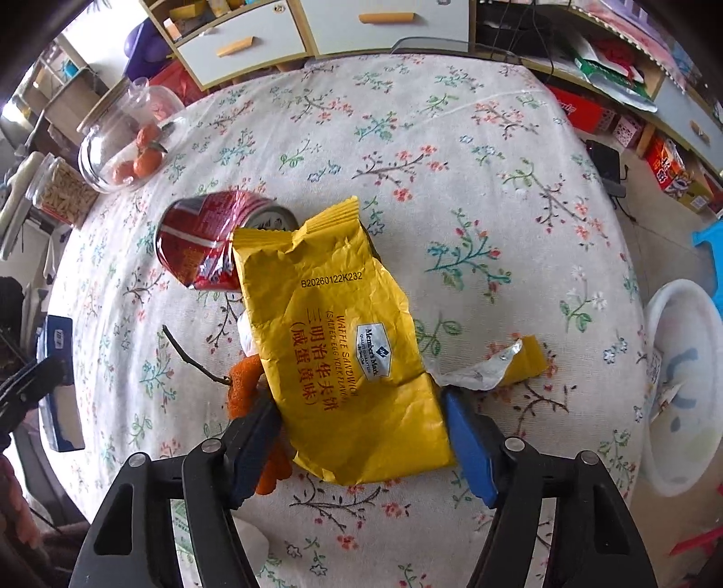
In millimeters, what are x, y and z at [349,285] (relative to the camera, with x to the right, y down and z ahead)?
(-5, -12, 105)

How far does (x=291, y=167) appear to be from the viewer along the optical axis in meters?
0.178

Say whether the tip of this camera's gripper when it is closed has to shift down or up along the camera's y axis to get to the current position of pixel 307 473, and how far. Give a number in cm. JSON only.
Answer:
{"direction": "down", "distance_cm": 4.3}

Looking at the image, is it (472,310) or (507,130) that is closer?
(472,310)

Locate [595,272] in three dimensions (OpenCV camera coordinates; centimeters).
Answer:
(13.9, -2.7, 12.2)

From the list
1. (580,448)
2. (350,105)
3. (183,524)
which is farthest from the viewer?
(350,105)

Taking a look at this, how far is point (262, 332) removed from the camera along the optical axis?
0.102 meters

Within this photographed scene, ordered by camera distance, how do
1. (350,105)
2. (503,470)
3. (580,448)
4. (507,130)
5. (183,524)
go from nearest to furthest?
(503,470) < (580,448) < (183,524) < (507,130) < (350,105)

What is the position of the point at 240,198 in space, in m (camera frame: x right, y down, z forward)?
(-0.069, -0.067, 0.136)

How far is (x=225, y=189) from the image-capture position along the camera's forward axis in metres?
0.186

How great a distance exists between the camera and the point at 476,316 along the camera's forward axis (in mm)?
131

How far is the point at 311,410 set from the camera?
10.2 cm

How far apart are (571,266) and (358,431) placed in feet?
0.475

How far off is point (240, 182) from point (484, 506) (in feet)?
0.873

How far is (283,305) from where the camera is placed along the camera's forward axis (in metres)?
0.104

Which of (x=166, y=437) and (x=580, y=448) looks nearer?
(x=580, y=448)

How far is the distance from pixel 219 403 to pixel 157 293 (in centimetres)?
10.8

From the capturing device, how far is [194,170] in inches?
7.93

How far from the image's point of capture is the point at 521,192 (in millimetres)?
142

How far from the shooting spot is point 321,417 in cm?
10.3

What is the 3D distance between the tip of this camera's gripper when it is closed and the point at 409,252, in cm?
7.7

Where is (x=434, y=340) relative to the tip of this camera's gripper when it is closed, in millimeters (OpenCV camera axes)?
(34, -26, 3)

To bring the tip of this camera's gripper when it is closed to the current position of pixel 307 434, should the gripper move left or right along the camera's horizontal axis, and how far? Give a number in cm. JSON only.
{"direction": "left", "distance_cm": 2.3}

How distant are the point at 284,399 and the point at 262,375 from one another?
0.101 ft

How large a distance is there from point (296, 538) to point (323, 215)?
16.5cm

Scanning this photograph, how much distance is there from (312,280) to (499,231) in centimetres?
10.8
